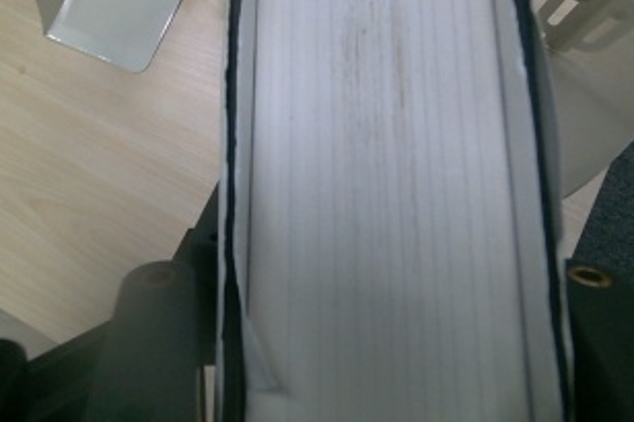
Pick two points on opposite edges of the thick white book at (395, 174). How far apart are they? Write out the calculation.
Actual size ≈ 4.9 cm
Opposite edges: (225, 174), (548, 174)
Apparent size = 548 - 225 = 323 px
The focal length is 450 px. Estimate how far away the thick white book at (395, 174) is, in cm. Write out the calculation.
Distance from the camera = focal length · actual size / apparent size = 450 · 4.9 / 323 = 6.8 cm
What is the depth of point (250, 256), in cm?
6.9
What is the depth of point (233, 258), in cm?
6.9
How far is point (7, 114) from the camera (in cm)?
32.3
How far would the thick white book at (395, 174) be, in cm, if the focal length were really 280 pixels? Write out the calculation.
Distance from the camera = focal length · actual size / apparent size = 280 · 4.9 / 323 = 4.2 cm
